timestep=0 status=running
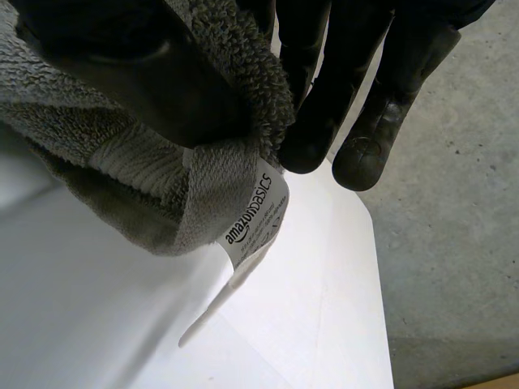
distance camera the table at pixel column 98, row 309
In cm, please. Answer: That's 15.0 centimeters.
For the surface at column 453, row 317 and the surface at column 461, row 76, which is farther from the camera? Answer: Farther: the surface at column 453, row 317
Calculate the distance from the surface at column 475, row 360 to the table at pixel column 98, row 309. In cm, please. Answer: About 98.6 centimeters, straight-line.
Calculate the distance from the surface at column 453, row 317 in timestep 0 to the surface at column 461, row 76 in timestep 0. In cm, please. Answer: approx 56.5 centimeters
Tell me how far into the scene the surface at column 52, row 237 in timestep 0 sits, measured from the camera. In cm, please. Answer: 15.5 centimeters.
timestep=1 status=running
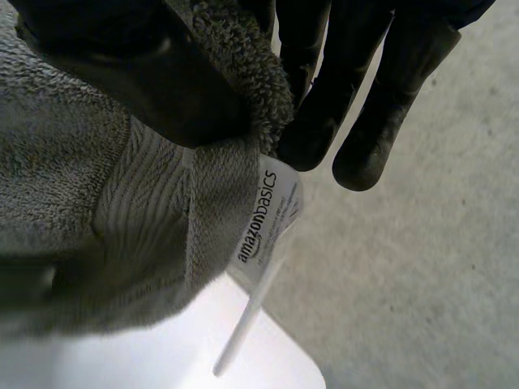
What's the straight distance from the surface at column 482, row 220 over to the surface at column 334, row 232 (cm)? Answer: I'd say 28.9 centimeters.
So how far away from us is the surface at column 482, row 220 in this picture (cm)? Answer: Somewhere near 62.9 centimeters.
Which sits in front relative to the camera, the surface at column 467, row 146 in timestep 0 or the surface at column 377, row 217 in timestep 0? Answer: the surface at column 467, row 146 in timestep 0
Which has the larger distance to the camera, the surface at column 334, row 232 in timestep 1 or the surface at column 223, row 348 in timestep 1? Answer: The surface at column 334, row 232 in timestep 1 is further.
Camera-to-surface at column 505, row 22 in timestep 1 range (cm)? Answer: Somewhere near 58.5 centimeters.
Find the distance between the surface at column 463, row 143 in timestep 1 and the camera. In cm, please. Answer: It's roughly 62.3 centimeters from the lens.
